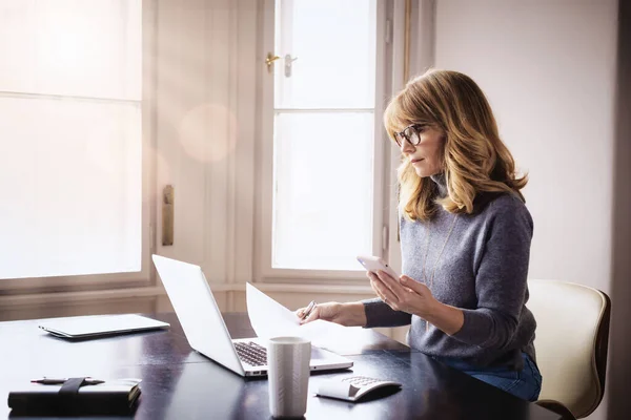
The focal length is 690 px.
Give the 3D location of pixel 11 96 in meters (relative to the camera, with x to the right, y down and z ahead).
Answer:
(-1.15, -0.43, 2.61)

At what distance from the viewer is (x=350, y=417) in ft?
3.88

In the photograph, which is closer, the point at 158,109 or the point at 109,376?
the point at 109,376

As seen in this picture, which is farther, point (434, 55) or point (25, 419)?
point (434, 55)

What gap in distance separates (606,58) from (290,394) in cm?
179

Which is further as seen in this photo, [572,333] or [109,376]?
[572,333]

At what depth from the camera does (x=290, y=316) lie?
5.76ft

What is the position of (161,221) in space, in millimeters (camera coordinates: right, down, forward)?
(-640, 46, 2881)

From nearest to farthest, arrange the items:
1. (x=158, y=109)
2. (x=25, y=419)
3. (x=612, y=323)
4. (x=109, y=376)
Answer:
(x=25, y=419), (x=109, y=376), (x=612, y=323), (x=158, y=109)

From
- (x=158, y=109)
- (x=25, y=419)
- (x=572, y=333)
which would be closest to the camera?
(x=25, y=419)

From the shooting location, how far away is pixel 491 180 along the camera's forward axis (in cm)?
182

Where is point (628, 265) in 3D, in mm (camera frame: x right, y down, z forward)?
(1031, 182, 2285)

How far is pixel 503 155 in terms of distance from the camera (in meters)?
1.82

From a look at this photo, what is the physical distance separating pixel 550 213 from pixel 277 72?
1277 mm

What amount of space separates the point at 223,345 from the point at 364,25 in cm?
196

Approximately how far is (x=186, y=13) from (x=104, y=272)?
1.12 metres

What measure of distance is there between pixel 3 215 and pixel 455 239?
5.75 ft

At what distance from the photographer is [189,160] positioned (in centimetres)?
291

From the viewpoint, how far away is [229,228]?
299 centimetres

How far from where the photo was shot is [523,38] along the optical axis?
2734 mm

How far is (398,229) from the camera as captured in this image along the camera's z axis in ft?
9.66

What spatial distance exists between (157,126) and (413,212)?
131 centimetres

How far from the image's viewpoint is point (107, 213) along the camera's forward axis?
9.27ft
